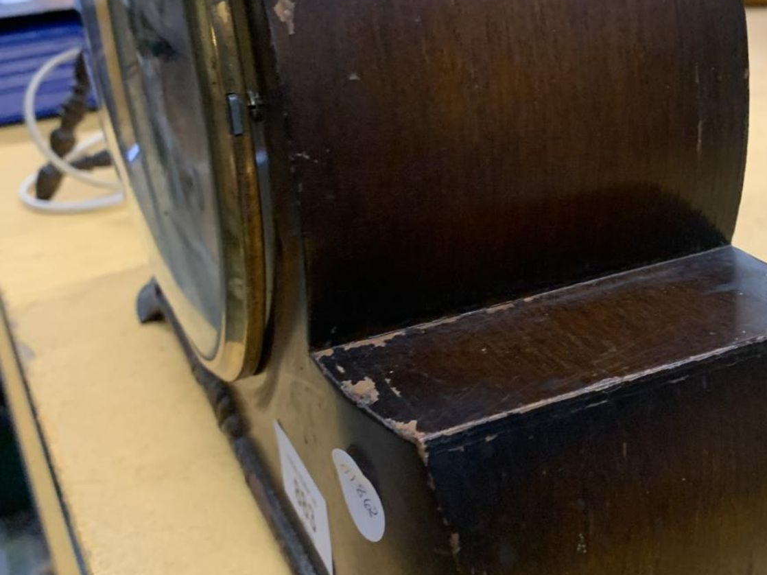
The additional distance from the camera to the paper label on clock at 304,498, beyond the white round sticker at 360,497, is 41 mm.
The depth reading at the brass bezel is 261 mm.
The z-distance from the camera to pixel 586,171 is 288 mm.
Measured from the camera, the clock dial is 315 mm away.
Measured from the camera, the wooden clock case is 281 mm away.
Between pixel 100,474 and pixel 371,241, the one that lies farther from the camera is pixel 100,474.
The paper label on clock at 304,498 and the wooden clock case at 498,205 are 83 mm apart.
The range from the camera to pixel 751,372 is 271 mm.
